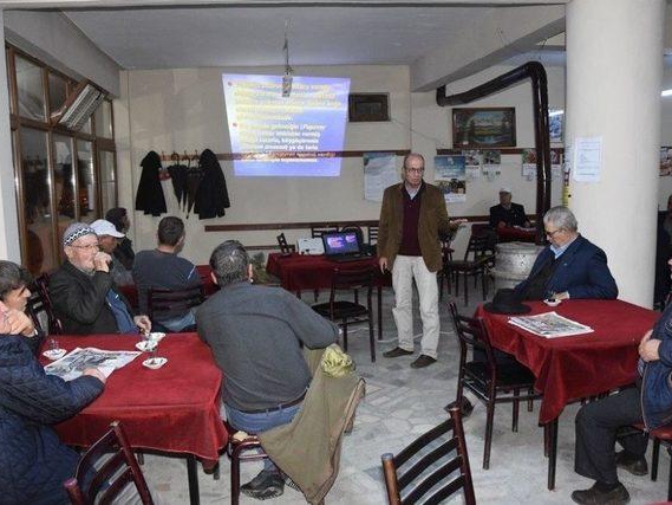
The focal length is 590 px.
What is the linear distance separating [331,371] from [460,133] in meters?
7.26

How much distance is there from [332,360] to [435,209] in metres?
2.52

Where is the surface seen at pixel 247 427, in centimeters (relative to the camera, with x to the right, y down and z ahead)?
(-38, 75, 252)

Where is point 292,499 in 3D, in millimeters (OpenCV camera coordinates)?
(-214, 1209, 2865)

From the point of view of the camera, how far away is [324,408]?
2320 mm

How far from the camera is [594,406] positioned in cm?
275

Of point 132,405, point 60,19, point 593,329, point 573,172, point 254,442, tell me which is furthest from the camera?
point 60,19

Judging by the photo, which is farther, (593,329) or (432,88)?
(432,88)

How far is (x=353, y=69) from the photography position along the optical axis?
28.1 ft

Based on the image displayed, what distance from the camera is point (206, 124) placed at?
27.5ft

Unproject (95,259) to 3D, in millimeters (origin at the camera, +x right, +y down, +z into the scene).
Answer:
(-1269, 37, 3055)

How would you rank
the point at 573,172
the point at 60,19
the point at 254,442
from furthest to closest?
1. the point at 60,19
2. the point at 573,172
3. the point at 254,442

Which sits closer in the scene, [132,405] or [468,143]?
[132,405]

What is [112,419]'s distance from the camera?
2.08 metres

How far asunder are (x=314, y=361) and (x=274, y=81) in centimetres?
631

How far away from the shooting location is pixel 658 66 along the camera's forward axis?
168 inches

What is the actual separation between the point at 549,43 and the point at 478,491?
222 inches

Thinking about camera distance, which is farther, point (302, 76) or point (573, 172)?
point (302, 76)

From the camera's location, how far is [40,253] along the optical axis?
537 centimetres

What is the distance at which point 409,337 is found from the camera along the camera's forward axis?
5.04 m

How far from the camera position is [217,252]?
8.03 feet

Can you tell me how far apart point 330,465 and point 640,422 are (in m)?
1.42

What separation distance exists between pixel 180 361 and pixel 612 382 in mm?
2047
